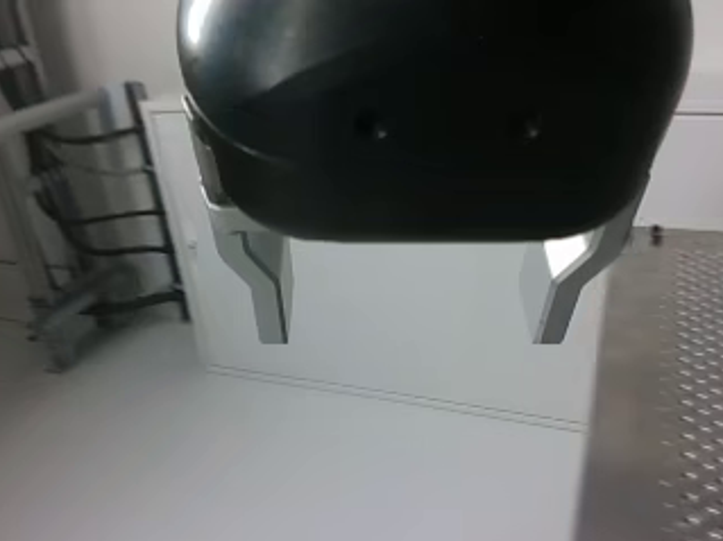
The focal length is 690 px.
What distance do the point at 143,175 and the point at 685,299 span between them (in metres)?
1.555

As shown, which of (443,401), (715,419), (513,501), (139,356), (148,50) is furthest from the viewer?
(139,356)

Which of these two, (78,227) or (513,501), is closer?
(513,501)

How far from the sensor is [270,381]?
69.98 inches

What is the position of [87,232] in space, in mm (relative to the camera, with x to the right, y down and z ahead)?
(-798, -112, 2012)

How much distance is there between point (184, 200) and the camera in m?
1.616

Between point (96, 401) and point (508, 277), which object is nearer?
point (508, 277)

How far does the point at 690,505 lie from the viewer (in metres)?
0.408

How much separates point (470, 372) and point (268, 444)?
1.589ft

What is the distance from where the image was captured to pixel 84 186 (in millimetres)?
1966

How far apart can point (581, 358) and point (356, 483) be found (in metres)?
0.535

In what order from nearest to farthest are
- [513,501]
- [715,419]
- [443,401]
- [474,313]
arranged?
[715,419] → [513,501] → [474,313] → [443,401]

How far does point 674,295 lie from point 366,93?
2.095 feet

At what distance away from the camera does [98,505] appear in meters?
1.422

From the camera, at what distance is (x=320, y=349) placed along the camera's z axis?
1.668 m

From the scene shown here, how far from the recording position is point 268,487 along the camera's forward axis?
4.651ft

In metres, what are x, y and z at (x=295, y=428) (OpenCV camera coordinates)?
(-0.152, 0.368, 1.585)

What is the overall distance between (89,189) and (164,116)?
55.2cm

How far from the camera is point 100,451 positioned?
1.586m

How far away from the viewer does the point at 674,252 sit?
0.729m

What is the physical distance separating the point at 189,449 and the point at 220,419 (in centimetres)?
11.4

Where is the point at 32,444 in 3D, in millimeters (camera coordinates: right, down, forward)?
(-785, 417, 1636)

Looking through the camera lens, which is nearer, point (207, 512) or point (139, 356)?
point (207, 512)
